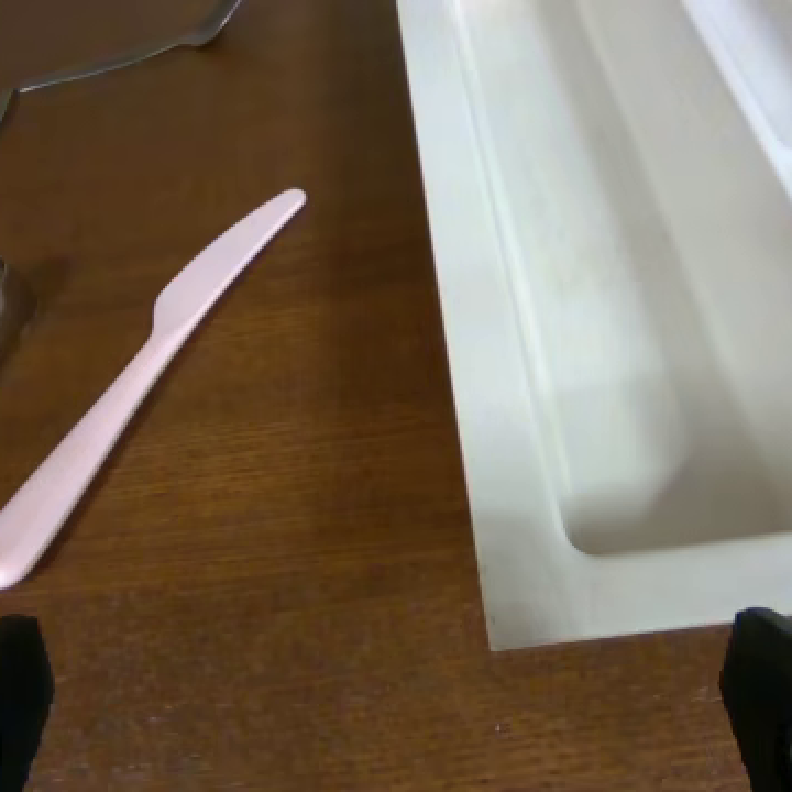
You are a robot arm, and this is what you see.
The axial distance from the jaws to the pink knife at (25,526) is 108 mm.
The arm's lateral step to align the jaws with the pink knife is 112 mm left.
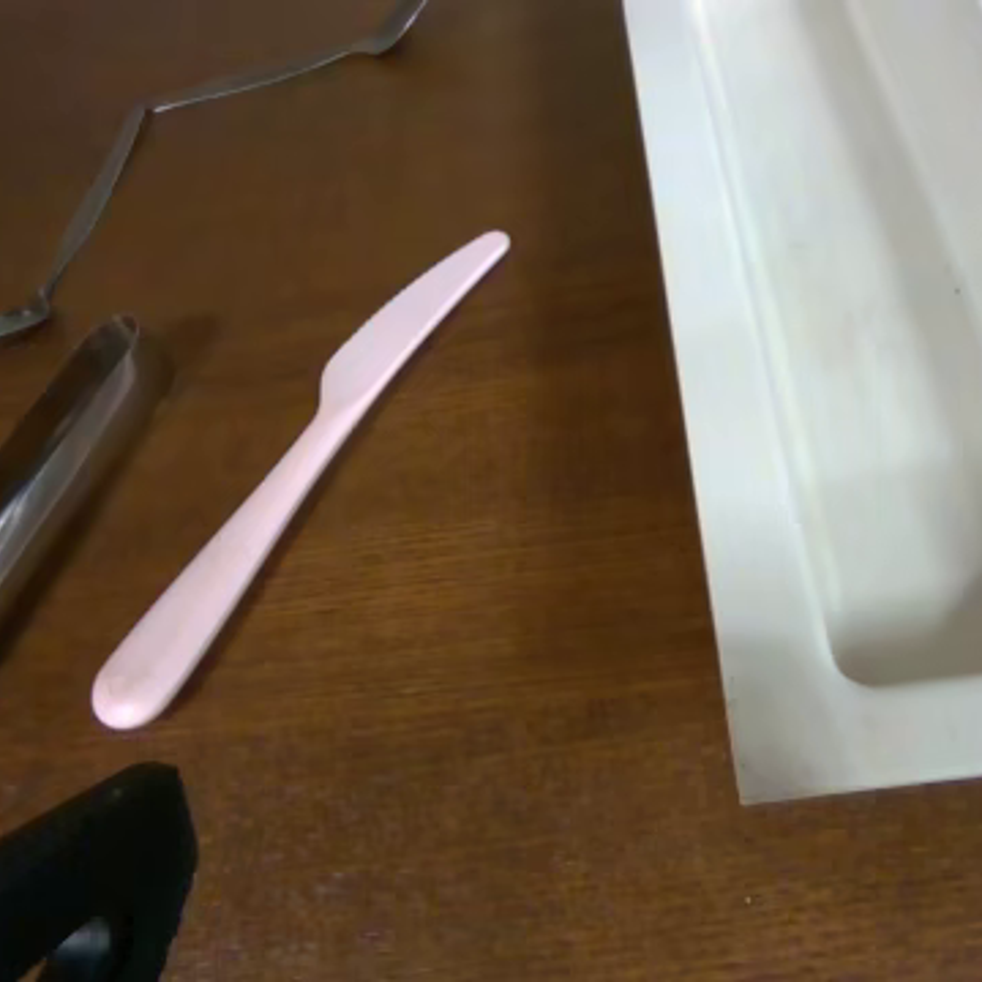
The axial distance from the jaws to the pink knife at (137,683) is 101 mm.
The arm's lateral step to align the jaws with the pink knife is 116 mm left.
